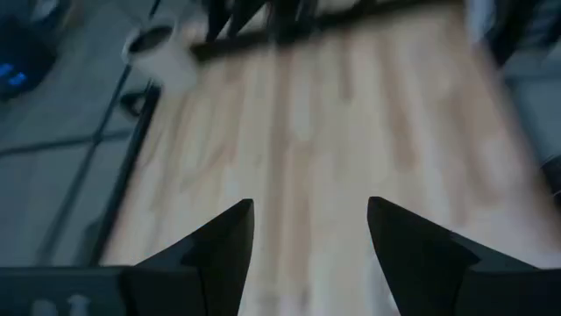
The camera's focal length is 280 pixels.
the point at 199,46 depth (from camera) (mm): 714
the point at 399,217 depth (from camera) (mm): 84
the point at 379,212 depth (from camera) (mm): 93
the point at 155,234 depth (from camera) (mm): 531
